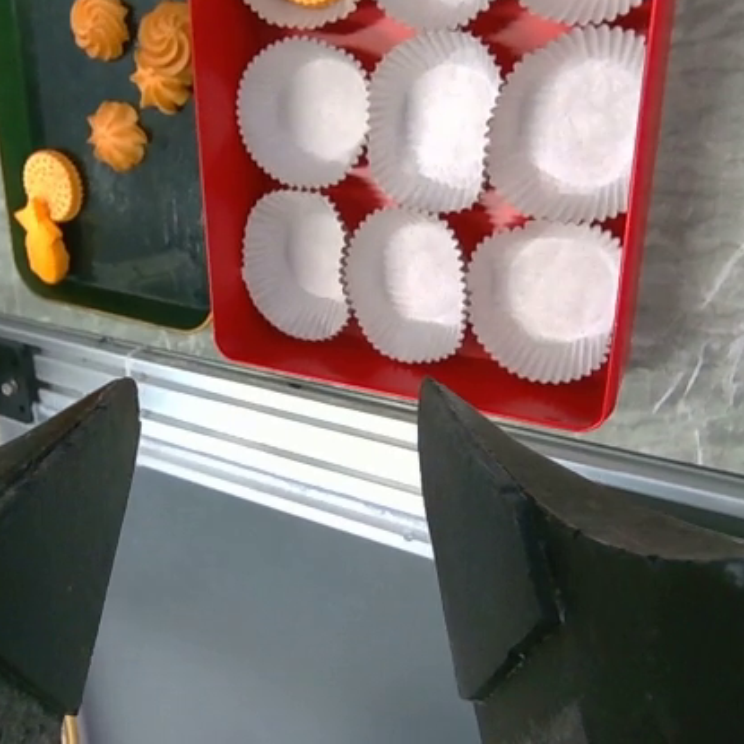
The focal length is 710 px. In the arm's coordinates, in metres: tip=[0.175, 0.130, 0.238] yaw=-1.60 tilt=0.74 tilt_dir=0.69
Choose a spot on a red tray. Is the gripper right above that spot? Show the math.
Red tray: pixel (635, 207)
Spot straight below the gripper: (524, 219)
Gap right in the picture ≈ 0.047 m
Gap up in the picture ≈ 0.015 m
Picture right, in the arm's axes = (cos(yaw), sin(yaw)) = (cos(-1.60), sin(-1.60)) = (-0.029, -1.000)
Picture up, in the arm's axes = (-sin(yaw), cos(yaw)) = (1.000, -0.029)
Move = gap right × picture right + gap up × picture up = 0.047 × (-0.029, -1.000) + 0.015 × (1.000, -0.029) = (0.014, -0.047) m
Goal = tip + move = (0.175, 0.130) + (0.014, -0.047) = (0.189, 0.083) m
Length of the move = √(0.014² + (-0.047)²) = 0.049 m
Lined up (within 0.02 m)? 0.049 ≥ 0.02, so no
